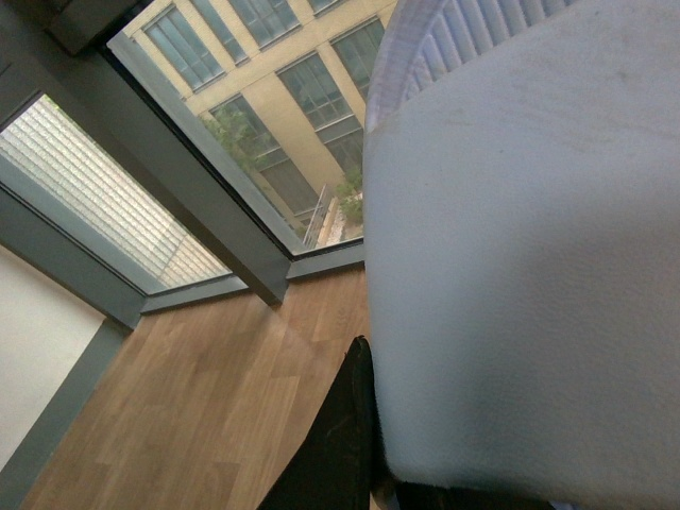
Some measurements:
Q: What's the camera's distance to the surface at <388, 380>?
A: roughly 0.076m
Q: The surface at <394, 422> is how far from the camera?
A: roughly 0.073m
Q: The surface at <213, 398>: how much farther than the surface at <611, 277>?
A: roughly 1.041m
Q: How far into the scene is the surface at <443, 183>, counting from the camera?
A: roughly 0.072m
Q: Camera-to-surface at <163, 403> range?
A: roughly 1.214m
Q: So how far away from us is the surface at <243, 334> in this picture?
A: roughly 1.234m
Q: How far is the surface at <163, 403> from the surface at <213, 398>?
A: roughly 0.211m
